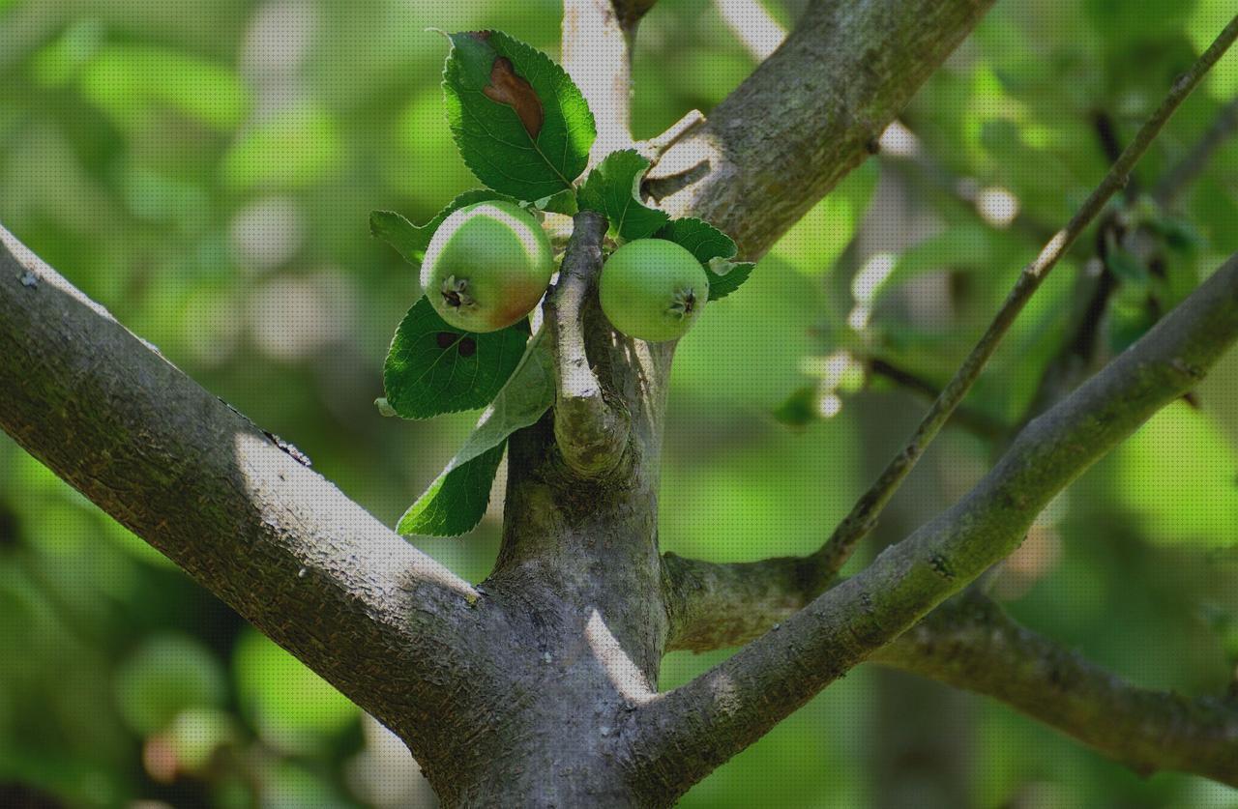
Looking at this photo, what's the depth of the unripe green apple at pixel [486, 266]?

Approximately 21.0 inches

Along the viewing direction, how far away is the spot at pixel [576, 641]?

Approximately 21.6 inches

For this image, determine the depth of the fruit cluster.

Approximately 21.2 inches

For this image, determine the depth of the leaf with brown spot at pixel [515, 115].

Approximately 22.4 inches

How far is the green leaf at pixel [486, 450] from me, looking through this camera?

Approximately 22.6 inches

